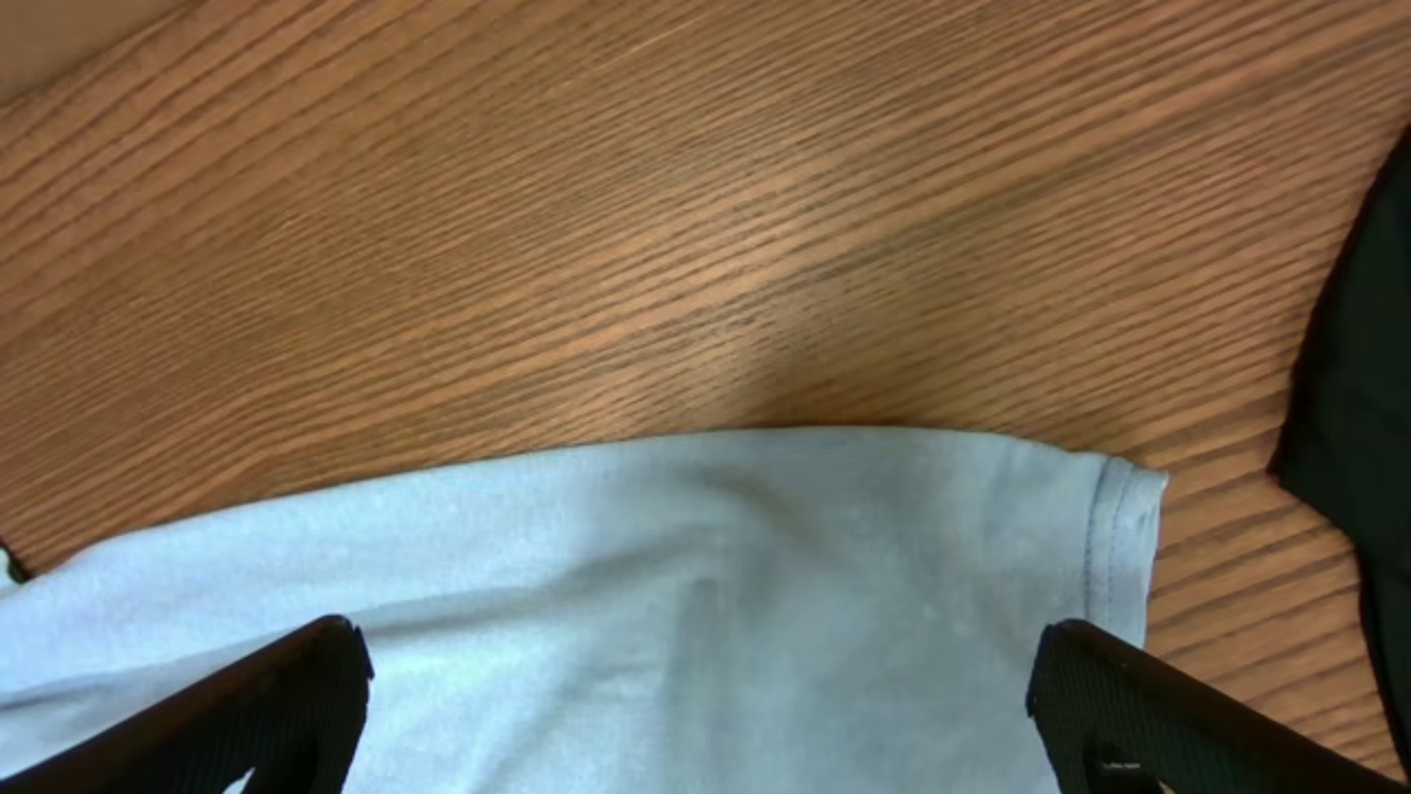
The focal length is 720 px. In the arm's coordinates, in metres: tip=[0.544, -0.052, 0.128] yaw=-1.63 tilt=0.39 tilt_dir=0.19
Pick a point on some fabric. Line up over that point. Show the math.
Fabric: pixel (717, 609)
Going straight down, the gripper lands at: (743, 484)
Error right in the picture ≈ -0.008 m
Error up in the picture ≈ -0.041 m
Picture right, in the arm's axes = (cos(yaw), sin(yaw)) = (cos(-1.63), sin(-1.63)) = (-0.059, -0.998)
Picture up, in the arm's axes = (-sin(yaw), cos(yaw)) = (0.998, -0.059)
Move = error right * picture right + error up * picture up = -0.008 * (-0.059, -0.998) + (-0.041) * (0.998, -0.059) = (-0.040, 0.010) m
Goal = tip + move = (0.544, -0.052) + (-0.040, 0.010) = (0.504, -0.042) m
Length of the move = sqrt((-0.040)^2 + 0.010^2) = 0.041 m
Lined up to begin with (within 0.02 m)? 0.041 >= 0.02, so no
